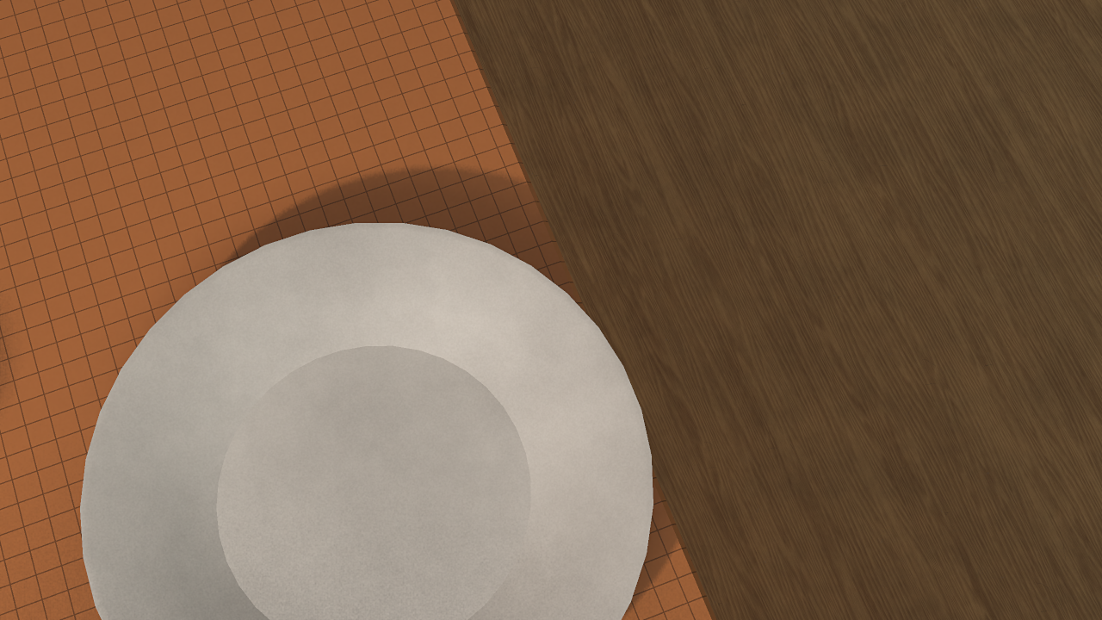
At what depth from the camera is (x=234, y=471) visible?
1.595 feet

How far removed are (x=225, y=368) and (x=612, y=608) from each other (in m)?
0.168

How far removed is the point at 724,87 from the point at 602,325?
0.886ft

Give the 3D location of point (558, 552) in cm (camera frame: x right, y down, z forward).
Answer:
(0.3, 8.6, 47.2)

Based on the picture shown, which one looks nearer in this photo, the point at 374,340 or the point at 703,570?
the point at 374,340

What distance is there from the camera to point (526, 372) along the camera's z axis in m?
0.496

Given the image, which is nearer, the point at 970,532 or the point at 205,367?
the point at 205,367

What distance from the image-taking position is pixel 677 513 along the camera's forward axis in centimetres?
111.8

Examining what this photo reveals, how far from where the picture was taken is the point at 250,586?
1.546 feet

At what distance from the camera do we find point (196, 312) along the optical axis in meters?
0.491

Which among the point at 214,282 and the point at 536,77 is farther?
the point at 536,77

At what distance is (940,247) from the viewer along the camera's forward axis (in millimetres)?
1210

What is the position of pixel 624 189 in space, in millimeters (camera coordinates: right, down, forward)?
(68, -111, 1225)

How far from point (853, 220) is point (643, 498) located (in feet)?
2.637

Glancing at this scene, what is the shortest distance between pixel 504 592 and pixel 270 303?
138 mm

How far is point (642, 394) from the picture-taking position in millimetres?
1155

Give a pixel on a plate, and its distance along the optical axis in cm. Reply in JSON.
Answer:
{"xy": [369, 443], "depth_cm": 49.1}

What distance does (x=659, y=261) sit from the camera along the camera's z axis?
1.200m
